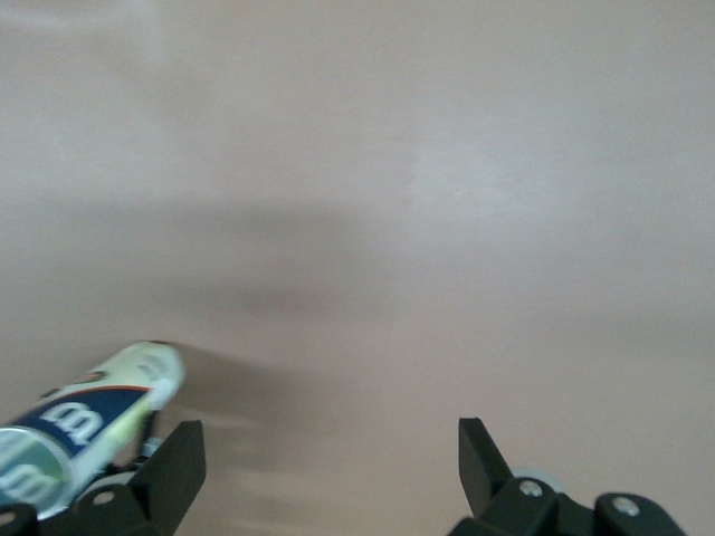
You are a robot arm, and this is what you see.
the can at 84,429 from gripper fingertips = 27.5 centimeters
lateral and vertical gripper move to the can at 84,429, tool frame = left 20.4 centimeters, then down 8.5 centimeters
